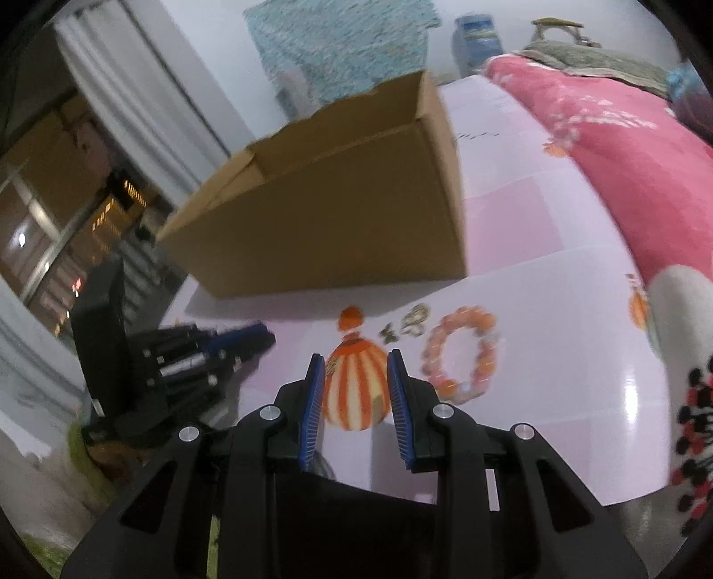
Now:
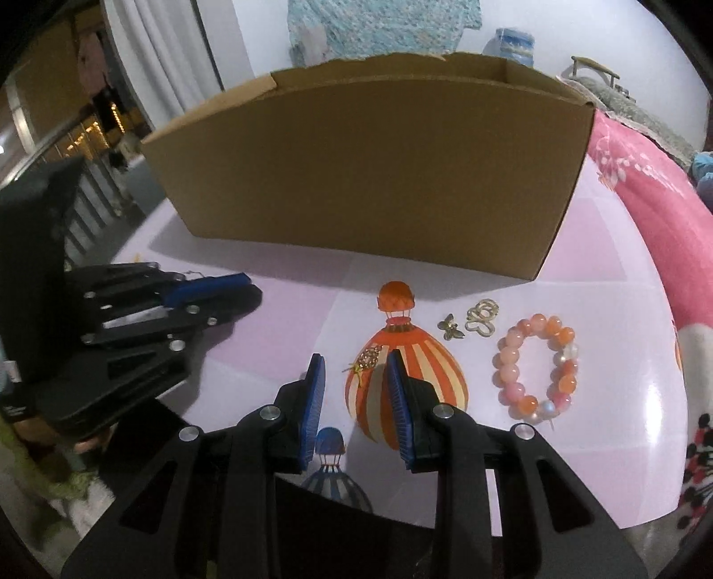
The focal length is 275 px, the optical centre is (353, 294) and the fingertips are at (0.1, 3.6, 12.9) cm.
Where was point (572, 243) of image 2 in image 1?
[506, 230]
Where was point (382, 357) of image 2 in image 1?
[338, 365]
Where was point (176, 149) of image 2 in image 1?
[186, 240]
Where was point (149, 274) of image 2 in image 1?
[190, 333]
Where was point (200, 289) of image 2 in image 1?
[228, 339]
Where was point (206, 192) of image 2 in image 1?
[215, 267]
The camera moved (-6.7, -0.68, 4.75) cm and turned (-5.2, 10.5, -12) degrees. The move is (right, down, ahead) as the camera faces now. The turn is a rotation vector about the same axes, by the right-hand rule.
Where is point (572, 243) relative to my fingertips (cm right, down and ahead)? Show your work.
Same point in image 1: (506, 230)
Lens distortion: too large to triangulate
Depth by eye: about 14.9 cm
Right of the camera: about 15.8 cm
Down from the camera: about -3.7 cm
Offset = (right, down, depth) - fingertips = (15.8, -3.7, 14.9) - (0.1, 3.6, 12.9) = (15.7, -7.3, 2.0) cm
Between the fingers? no
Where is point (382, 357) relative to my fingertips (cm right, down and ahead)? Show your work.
Same point in image 1: (338, 365)
Lens distortion: small
With the camera's turn undone = (338, 365) rotated by (5.2, -10.5, 12) degrees = (275, 331)
Parallax in x = 275 - 382 = -107 px
Pixels from centre = 275 - 353 = -78 px
Depth = (focal length * move right - pixels from centre * move ahead) / parallax = (275 * (-6.7) - (-78) * 4.75) / (-107) = (-1842.5 - (-370.5)) / (-107) = -1472 / (-107) = 13.8 cm
Right of the camera = (x - centre x) * depth / focal length = (382 - 353) * 13.8 / 275 = 1.5 cm
Down from the camera = (y - centre y) * depth / focal length = (357 - 294) * 13.8 / 275 = 3.2 cm
Offset = (right, down, depth) - fingertips = (1.5, 3.2, 13.8) - (0.1, 3.6, 12.9) = (1.4, -0.4, 0.9) cm
Between the fingers? maybe
